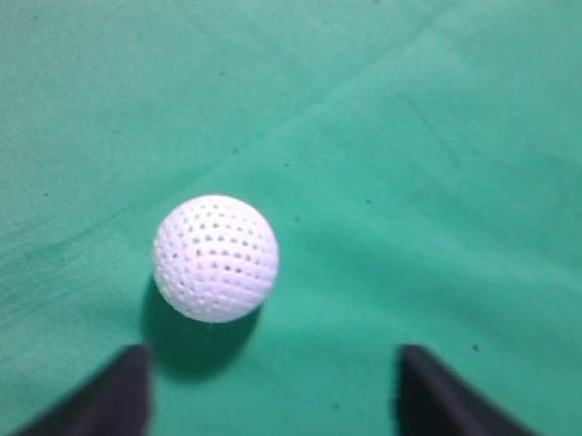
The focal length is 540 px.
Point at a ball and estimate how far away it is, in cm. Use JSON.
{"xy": [215, 260], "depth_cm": 15.5}
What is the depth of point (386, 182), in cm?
19.4
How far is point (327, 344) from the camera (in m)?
0.19
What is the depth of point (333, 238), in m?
0.19
